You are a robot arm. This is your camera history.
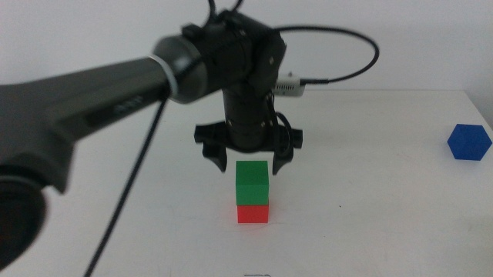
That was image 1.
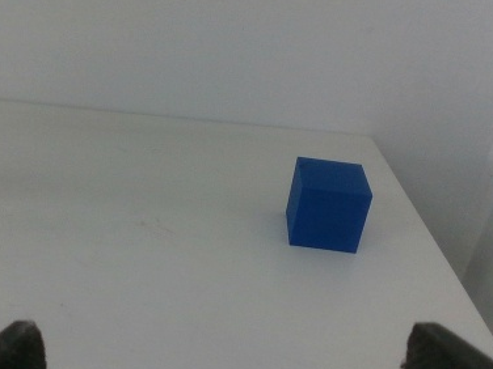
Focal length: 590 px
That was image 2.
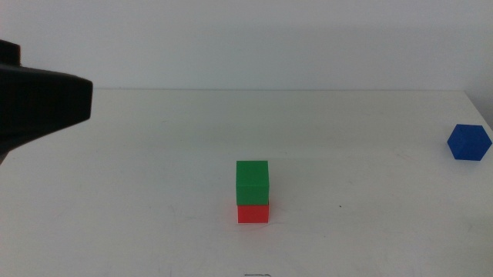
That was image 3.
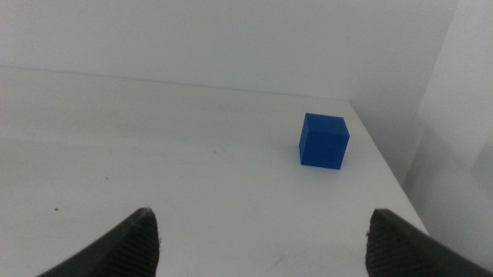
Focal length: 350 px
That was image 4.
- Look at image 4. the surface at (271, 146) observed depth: 485 millimeters
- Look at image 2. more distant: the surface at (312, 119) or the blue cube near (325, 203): the surface at (312, 119)
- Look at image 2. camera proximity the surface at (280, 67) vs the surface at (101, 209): the surface at (101, 209)
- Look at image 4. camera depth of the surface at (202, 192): 382 millimeters
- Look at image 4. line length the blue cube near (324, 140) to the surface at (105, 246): 369 millimeters
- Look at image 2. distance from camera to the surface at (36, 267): 381 millimeters
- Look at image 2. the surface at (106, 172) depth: 514 millimeters
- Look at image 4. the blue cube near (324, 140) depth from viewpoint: 432 millimeters
